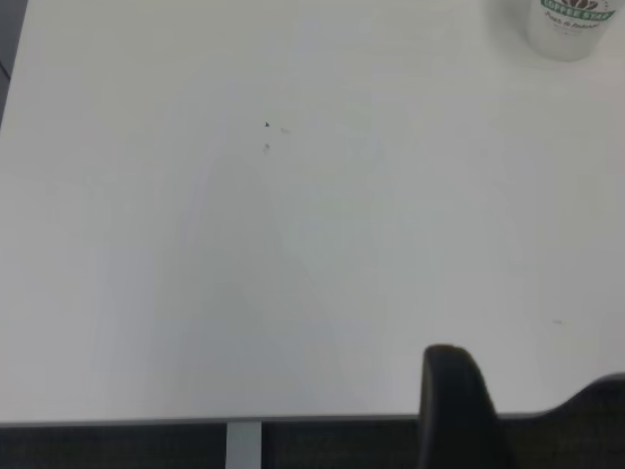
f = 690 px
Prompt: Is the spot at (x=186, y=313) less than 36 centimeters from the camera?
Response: No.

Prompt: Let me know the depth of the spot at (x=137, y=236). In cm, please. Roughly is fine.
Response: 54 centimeters.

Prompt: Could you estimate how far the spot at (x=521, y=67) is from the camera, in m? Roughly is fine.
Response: 0.59 meters.

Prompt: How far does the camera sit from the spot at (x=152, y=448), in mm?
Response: 1284 millimeters.

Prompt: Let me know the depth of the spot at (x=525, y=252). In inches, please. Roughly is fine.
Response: 21 inches.

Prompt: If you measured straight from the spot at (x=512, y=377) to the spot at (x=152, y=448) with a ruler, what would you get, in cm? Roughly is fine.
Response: 96 centimeters.

